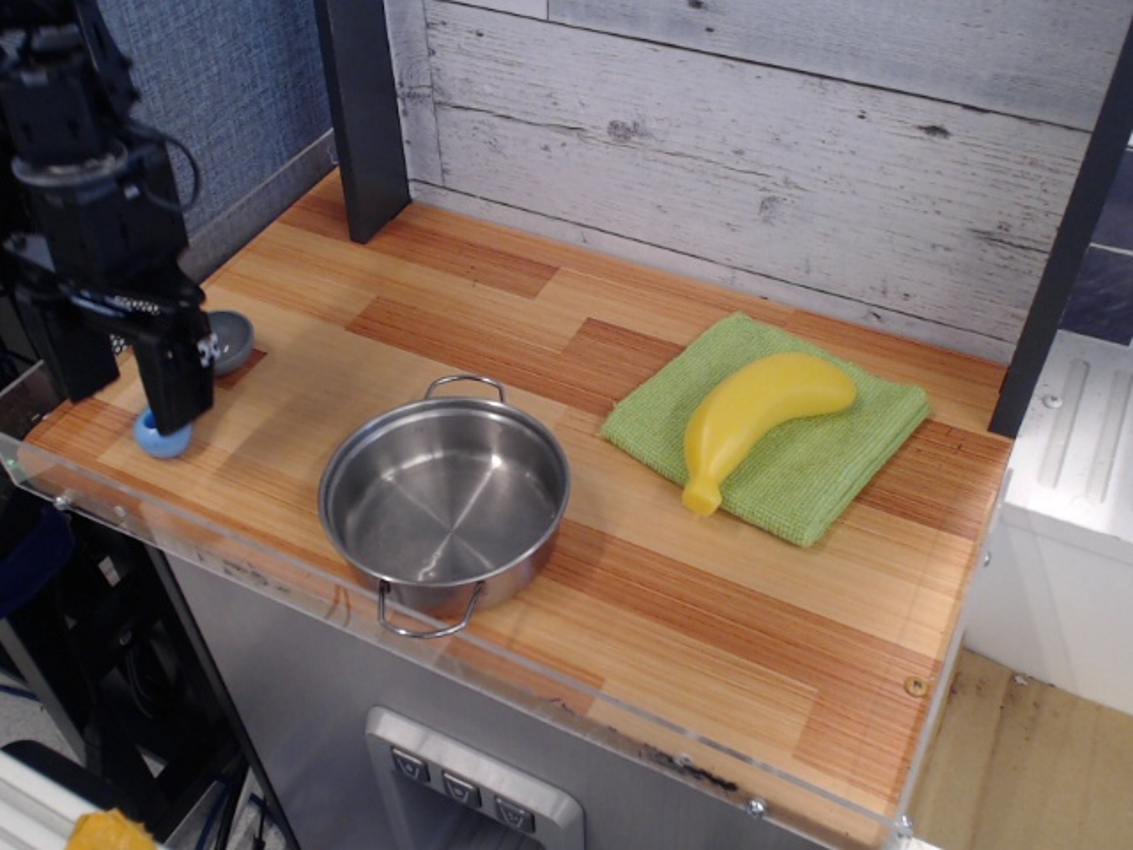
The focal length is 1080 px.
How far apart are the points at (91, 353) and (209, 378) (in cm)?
6.3
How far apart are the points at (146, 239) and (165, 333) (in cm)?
4.1
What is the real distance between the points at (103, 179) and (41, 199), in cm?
2.9
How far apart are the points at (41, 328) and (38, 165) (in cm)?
8.1
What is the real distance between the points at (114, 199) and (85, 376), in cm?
9.8
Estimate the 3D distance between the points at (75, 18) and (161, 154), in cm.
6.6
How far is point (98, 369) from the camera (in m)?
0.470
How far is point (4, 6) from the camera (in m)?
0.330
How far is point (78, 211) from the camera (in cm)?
39.1
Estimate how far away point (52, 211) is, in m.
0.399
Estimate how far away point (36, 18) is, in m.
0.345
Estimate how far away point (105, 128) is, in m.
0.392
